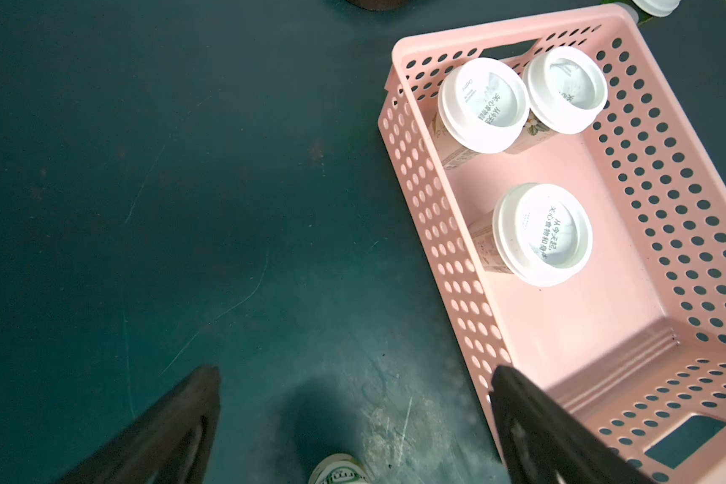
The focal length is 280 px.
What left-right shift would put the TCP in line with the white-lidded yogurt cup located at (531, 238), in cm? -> right by 12.8
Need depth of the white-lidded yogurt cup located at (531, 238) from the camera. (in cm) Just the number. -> 20.7
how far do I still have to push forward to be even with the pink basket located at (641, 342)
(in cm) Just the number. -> 14.0
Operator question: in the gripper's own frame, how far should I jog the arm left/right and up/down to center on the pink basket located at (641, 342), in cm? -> right by 28.6 / down by 14.1
